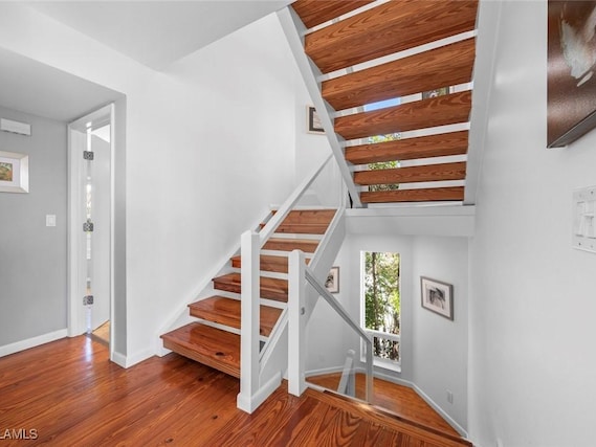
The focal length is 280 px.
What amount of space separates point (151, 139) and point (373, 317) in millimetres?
4279

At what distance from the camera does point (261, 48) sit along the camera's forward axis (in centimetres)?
395

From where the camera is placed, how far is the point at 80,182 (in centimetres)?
277

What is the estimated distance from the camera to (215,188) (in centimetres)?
316

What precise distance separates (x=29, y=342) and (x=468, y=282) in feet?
14.3

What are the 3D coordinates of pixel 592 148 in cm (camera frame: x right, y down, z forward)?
(67, -17, 64)

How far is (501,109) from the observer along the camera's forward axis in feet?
4.69

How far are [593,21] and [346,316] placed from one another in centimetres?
247

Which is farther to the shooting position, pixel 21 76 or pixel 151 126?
pixel 151 126

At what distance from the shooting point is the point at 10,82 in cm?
196

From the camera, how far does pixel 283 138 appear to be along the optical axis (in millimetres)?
4315

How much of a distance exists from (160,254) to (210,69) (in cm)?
202

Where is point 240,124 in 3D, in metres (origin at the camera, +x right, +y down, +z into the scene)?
(-0.71, -1.23, 3.51)

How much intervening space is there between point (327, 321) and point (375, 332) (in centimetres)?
87

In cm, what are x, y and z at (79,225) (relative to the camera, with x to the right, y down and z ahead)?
(-214, 2, 279)

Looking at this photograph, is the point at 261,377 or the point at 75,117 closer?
the point at 261,377

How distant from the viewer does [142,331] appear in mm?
2360

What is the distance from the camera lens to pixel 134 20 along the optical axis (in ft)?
5.84

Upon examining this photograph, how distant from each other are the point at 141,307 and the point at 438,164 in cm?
277

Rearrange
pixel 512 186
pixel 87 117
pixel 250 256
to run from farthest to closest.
pixel 87 117 > pixel 250 256 > pixel 512 186

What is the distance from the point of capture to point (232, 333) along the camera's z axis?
2.45 m

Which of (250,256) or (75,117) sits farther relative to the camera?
(75,117)

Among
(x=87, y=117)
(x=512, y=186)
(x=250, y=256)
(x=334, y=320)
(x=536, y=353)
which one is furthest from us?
(x=334, y=320)
